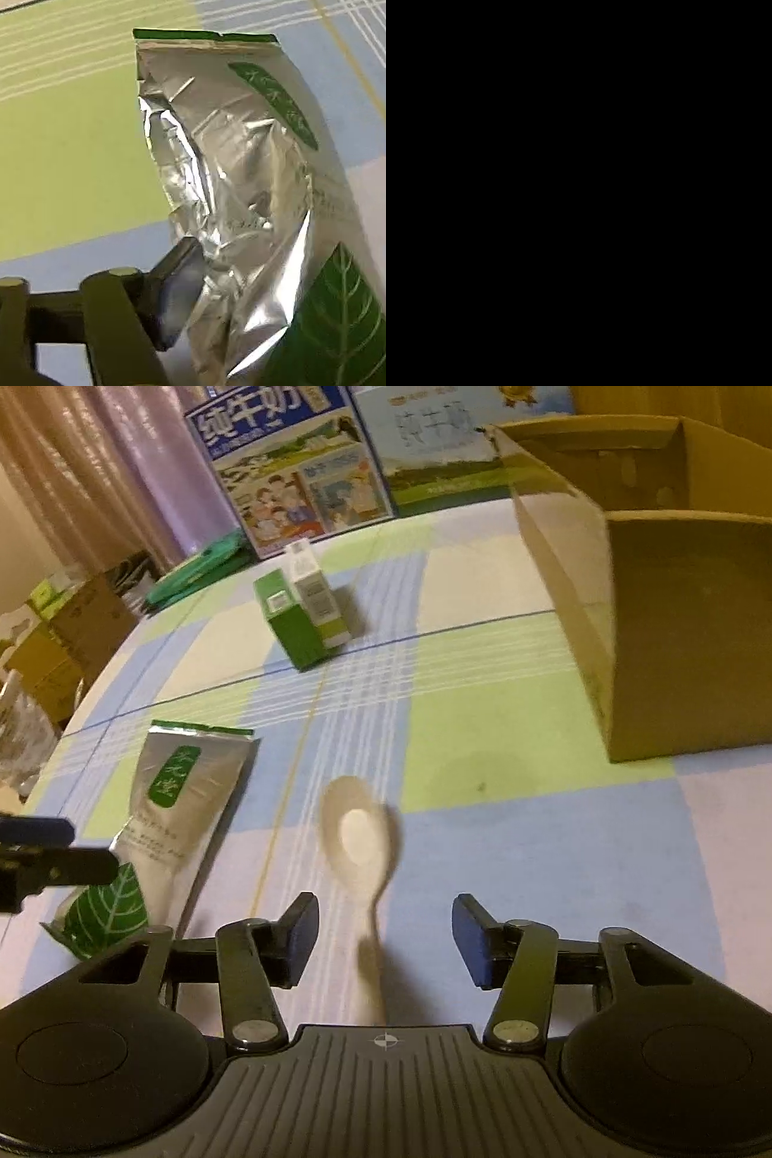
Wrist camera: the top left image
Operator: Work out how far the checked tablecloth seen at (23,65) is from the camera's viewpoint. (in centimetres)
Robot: 29.2 centimetres
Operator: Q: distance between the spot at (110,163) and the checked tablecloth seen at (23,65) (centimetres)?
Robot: 9.0 centimetres
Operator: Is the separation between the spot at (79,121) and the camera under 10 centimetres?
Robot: no
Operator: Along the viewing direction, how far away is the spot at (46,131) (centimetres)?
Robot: 26.9 centimetres
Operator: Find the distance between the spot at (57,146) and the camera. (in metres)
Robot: 0.265 metres
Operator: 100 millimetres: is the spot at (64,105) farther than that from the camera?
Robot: yes
